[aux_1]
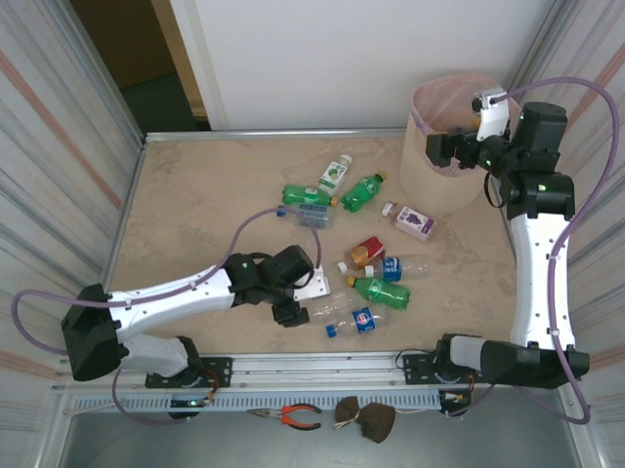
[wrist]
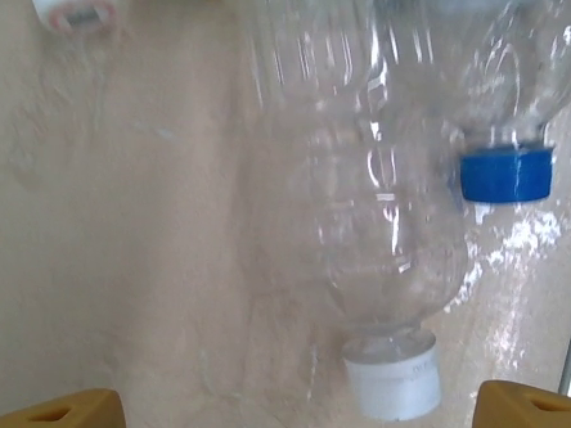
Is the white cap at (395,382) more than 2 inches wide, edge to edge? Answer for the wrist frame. nope
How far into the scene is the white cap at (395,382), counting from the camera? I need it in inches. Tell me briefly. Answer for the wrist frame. Estimated at 6 inches.
